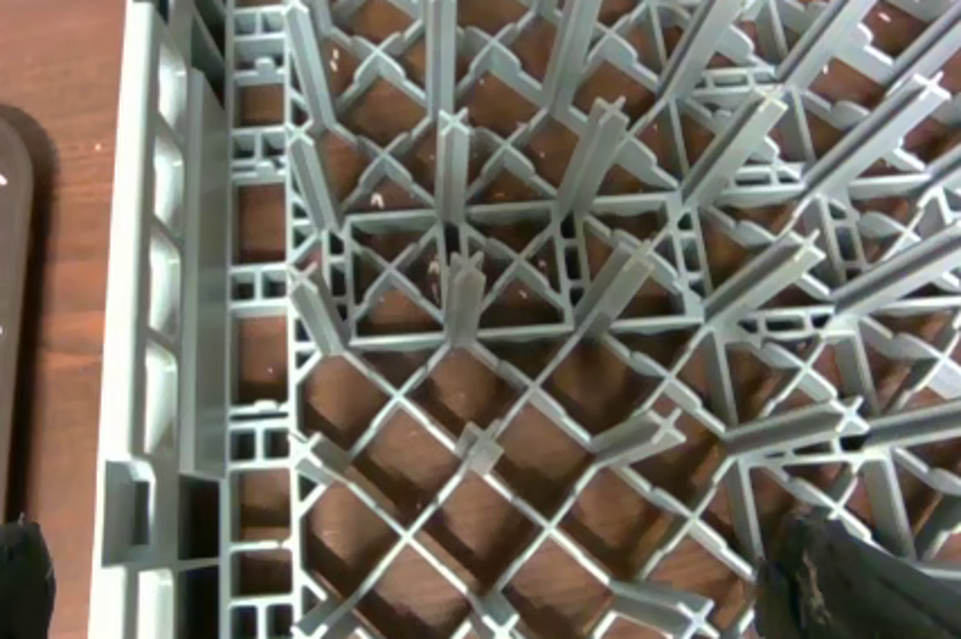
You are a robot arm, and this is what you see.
Operator: find the forward offset of the grey rack near (x=584, y=250) from the fingertips along the approach axis
Tell me briefly.
Robot: 22.0 cm forward.
Operator: Where does the grey rack near (x=584, y=250) sit, left or right, with respect to the gripper? Tell me briefly.
Robot: Easy: right.
